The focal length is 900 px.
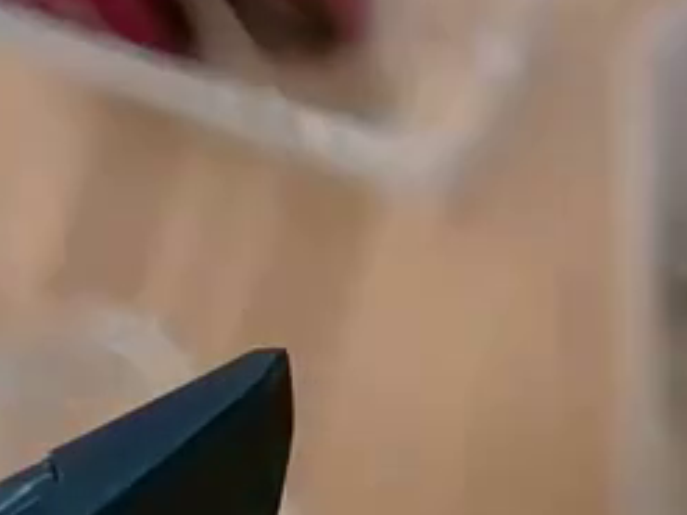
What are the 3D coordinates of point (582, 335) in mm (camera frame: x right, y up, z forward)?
(111, -36, 405)

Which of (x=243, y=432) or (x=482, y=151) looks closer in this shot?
(x=243, y=432)

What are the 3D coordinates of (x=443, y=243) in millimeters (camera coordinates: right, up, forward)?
(48, 7, 424)

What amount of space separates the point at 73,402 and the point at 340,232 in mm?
144

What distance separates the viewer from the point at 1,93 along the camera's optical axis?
47.1cm

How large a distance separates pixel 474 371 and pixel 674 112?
0.174 m

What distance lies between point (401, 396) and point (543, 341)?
0.229 ft

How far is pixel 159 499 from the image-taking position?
0.078 meters

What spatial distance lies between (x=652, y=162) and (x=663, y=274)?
0.035 meters

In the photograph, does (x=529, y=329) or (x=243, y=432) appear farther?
(x=529, y=329)

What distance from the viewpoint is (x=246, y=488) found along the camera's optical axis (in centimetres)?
9.4

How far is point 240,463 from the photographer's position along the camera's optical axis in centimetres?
9.3

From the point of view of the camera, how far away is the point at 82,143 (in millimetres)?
459

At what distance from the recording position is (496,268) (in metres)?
0.417

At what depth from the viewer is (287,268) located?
0.432 metres

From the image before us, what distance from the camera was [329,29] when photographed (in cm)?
41.8

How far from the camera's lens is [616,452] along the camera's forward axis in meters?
0.392

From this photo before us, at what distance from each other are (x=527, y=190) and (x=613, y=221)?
43 mm

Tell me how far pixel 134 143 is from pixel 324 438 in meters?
0.170

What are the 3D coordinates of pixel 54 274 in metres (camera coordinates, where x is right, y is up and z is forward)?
(-0.134, -0.008, 0.447)
